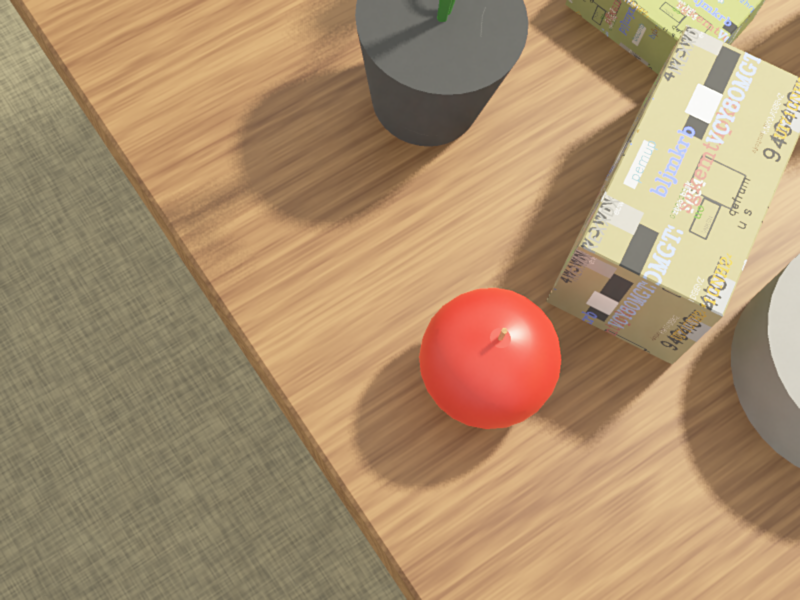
1. Camera-to-pixel (79,502) range? In centimeters, please. Just the number.
115.5
2. Give the depth of pixel (585,221) relative to the camera. In centimeters, please. Just the number.
58.3
3. Given 35 centimeters, is the box @ (683,198) nearer the camera than that?
no
4. The box @ (683,198) is how far from pixel (501,361)? In centimeters, please. Just the number.
11.2
5. Not the pixel distance, the real one: how far is pixel (585,221) from pixel (694,161)? In centimeters, please. Just the number.
7.5
6. Of pixel (350,22) and pixel (642,193), which sits deeper in the scene?
pixel (350,22)
7. Pixel (730,15) — depth? In centimeters, please. Just the number.
60.0
